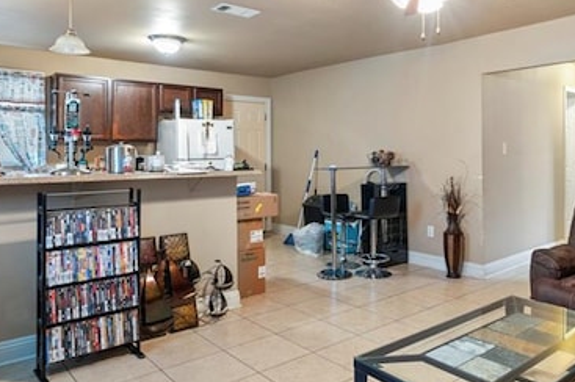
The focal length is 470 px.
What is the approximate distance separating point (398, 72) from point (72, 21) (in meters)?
3.32

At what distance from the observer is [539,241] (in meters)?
5.36

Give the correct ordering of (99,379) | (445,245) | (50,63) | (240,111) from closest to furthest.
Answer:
1. (99,379)
2. (445,245)
3. (50,63)
4. (240,111)

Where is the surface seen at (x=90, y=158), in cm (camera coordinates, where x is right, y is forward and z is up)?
(-239, 599, 40)

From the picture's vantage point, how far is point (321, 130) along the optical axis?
21.1 ft

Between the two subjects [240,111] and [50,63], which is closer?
[50,63]

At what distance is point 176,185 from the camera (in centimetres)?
364

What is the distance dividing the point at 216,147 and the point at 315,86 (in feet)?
5.33

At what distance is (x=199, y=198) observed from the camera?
3766mm

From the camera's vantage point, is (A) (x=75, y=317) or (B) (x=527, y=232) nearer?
(A) (x=75, y=317)

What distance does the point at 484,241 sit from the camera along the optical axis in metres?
4.62

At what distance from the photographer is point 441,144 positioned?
492 centimetres

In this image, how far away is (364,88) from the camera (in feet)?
18.9

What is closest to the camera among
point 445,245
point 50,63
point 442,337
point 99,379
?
point 442,337

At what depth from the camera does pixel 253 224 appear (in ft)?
13.9

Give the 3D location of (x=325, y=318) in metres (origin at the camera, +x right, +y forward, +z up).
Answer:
(0.30, 3.58, -0.96)

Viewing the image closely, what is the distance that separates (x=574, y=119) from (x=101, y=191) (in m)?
5.83

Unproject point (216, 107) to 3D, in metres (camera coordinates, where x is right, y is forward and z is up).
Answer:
(-0.96, 6.64, 1.17)

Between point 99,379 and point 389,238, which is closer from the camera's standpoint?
point 99,379

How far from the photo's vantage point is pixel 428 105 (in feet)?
16.5

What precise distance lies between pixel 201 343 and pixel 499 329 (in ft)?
6.22

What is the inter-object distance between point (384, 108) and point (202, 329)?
11.0 ft

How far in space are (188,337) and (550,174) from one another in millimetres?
4583
